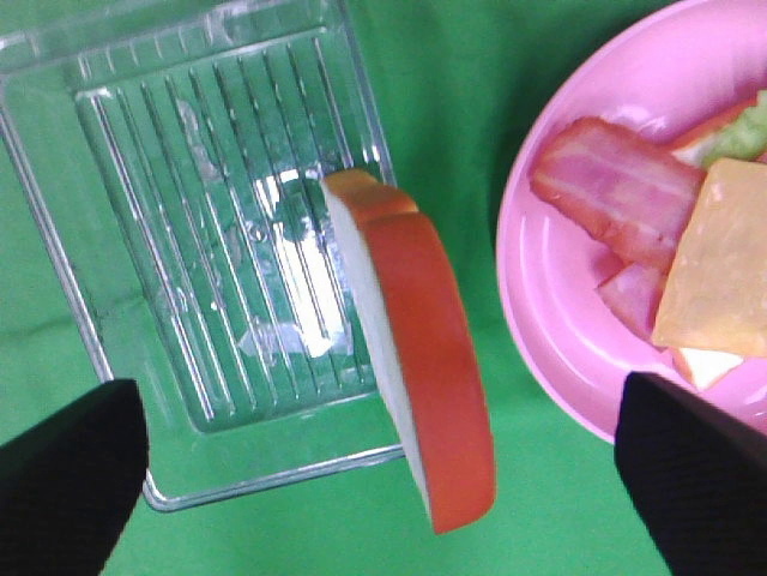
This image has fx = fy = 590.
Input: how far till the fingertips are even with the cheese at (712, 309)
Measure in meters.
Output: Approx. 0.125 m.
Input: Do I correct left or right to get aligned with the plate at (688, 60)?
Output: Going by the photo, right.
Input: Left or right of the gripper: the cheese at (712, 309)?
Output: Right for the cheese at (712, 309).
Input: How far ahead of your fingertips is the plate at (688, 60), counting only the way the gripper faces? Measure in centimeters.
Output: About 16.3 cm, forward only.
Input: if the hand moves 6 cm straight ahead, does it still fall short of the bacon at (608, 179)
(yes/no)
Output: yes
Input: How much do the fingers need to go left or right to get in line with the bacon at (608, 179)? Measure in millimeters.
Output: Roughly 96 mm right for the bacon at (608, 179).
